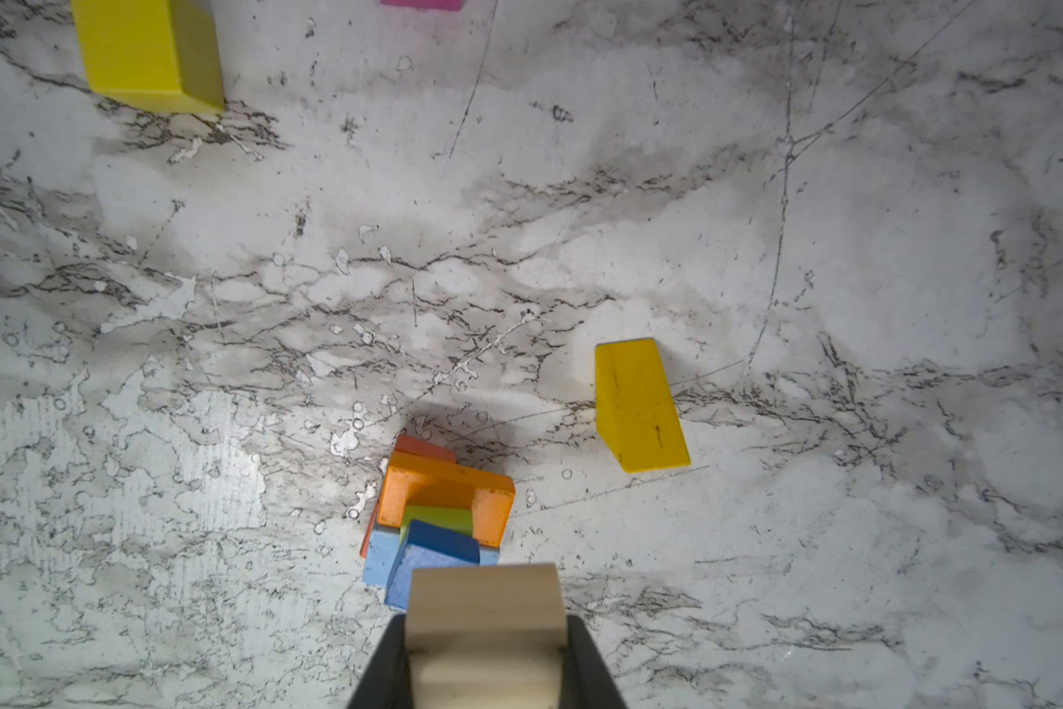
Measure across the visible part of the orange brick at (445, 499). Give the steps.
Real size ≈ 5.7 cm
Edge pixels: (383, 487), (509, 512)
Apparent size = √((509 - 383)² + (512 - 487)²) = 128 px
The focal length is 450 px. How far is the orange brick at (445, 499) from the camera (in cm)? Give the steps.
Distance from the camera = focal length × real size / apparent size = 450 × 5.7 / 128 = 20.0 cm
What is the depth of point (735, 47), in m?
0.178
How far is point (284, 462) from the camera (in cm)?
22.1
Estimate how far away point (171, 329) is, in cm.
19.9
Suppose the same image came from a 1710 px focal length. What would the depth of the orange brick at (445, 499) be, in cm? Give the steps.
Distance from the camera = focal length × real size / apparent size = 1710 × 5.7 / 128 = 76.1 cm
